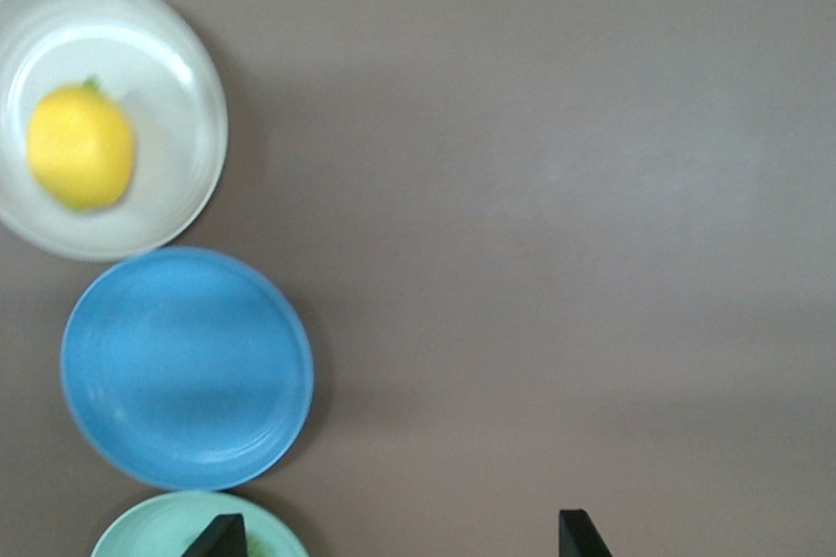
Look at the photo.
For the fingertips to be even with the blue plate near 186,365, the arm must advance 27.8 centimeters.
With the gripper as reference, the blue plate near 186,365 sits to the left.
